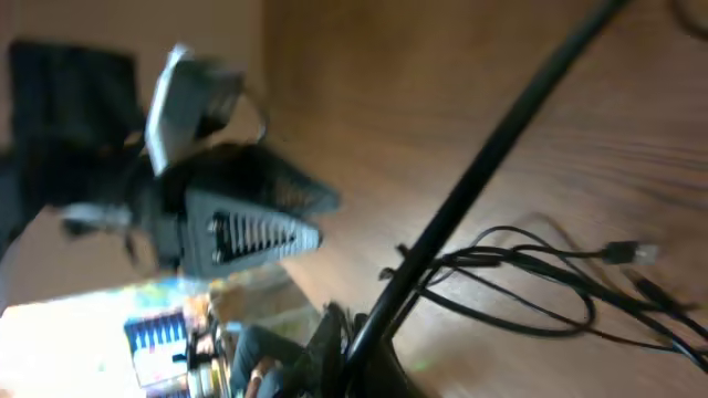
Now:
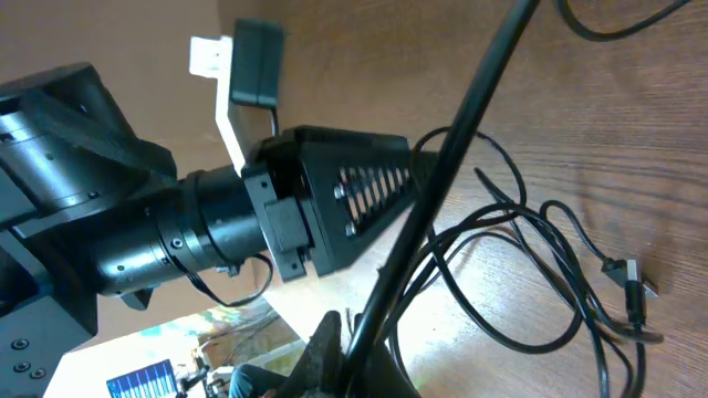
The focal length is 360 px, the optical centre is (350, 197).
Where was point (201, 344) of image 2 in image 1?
[212, 301]
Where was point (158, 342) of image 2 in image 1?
[173, 294]
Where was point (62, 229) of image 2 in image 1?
moved
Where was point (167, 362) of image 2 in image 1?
[180, 314]
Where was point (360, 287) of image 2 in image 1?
[377, 259]
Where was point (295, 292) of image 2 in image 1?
[310, 261]
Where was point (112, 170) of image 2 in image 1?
moved
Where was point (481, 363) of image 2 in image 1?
[500, 349]
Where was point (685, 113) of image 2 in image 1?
out of view
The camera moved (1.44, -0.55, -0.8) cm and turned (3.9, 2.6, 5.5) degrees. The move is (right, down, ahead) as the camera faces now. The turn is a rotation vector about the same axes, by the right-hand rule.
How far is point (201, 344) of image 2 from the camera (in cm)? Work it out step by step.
In image 1: (212, 301)
Lens distortion: small
Without the rotation = (212, 301) rotated by (-3.9, -2.6, -5.5) degrees = (202, 345)
Shift in x = 202 - 201 = 1 px, too small to triangulate
Depth ≈ 228.2 cm
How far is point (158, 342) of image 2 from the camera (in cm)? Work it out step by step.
In image 1: (173, 294)
Lens distortion: small
Without the rotation = (173, 294) rotated by (-3.9, -2.6, -5.5) degrees = (160, 342)
Shift in x = 160 - 158 = 2 px, too small to triangulate
Depth ≈ 223.8 cm
